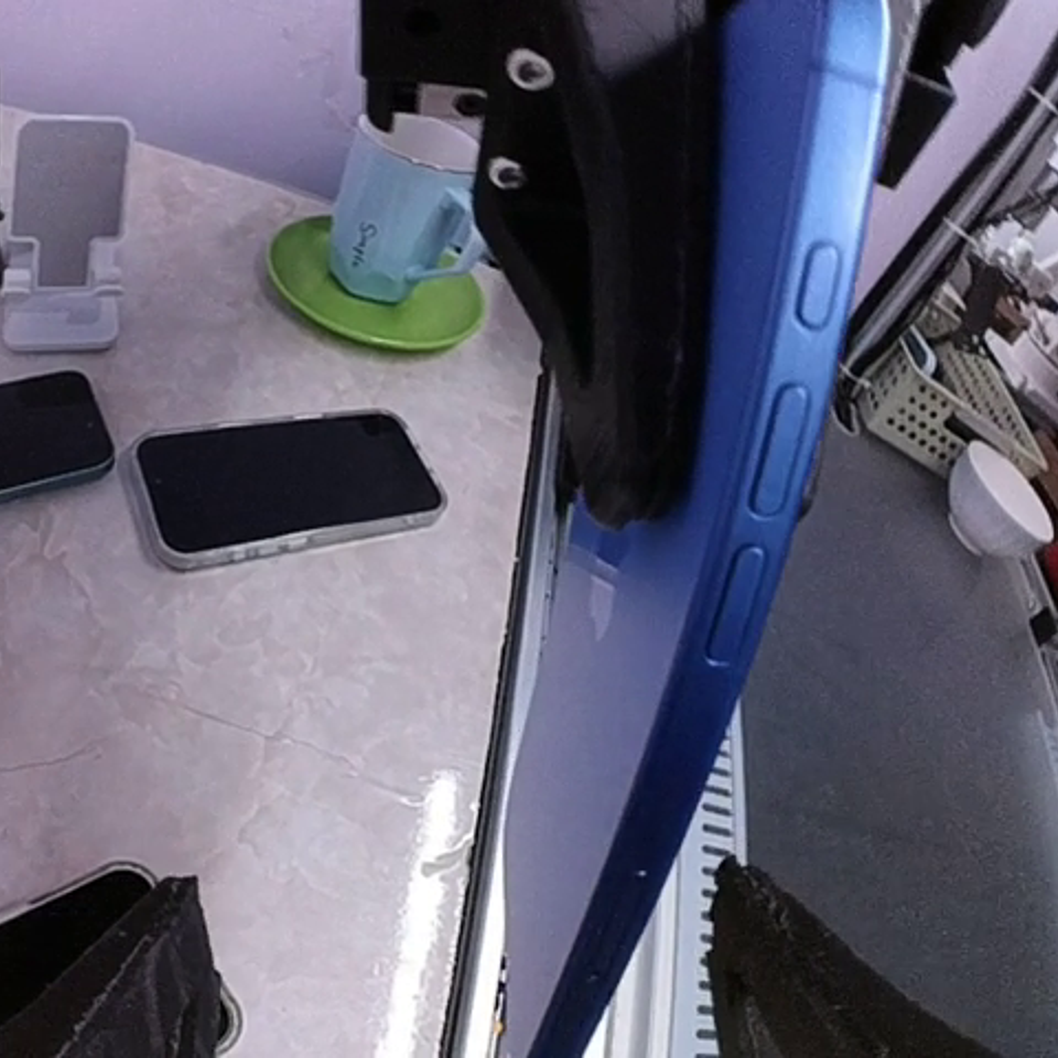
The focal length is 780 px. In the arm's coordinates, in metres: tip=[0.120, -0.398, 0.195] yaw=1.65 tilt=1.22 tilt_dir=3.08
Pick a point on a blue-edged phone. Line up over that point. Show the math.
Blue-edged phone: pixel (662, 600)
Where the gripper would land: (272, 1027)
Offset right in the picture ≈ 0.005 m
Offset up in the picture ≈ 0.020 m
Picture right, in the arm's axes = (cos(yaw), sin(yaw)) = (cos(1.65), sin(1.65)) = (-0.079, 0.997)
Picture up, in the arm's axes = (-sin(yaw), cos(yaw)) = (-0.997, -0.079)
Move = offset right · picture right + offset up · picture up = 0.005 · (-0.079, 0.997) + 0.020 · (-0.997, -0.079) = (-0.020, 0.003) m
New position = tip + move = (0.120, -0.398) + (-0.020, 0.003) = (0.100, -0.395) m
Length of the move = √((-0.020)² + 0.003²) = 0.02022 m
Already lined up (within 0.02 m)? 0.02022 ≥ 0.02, so no
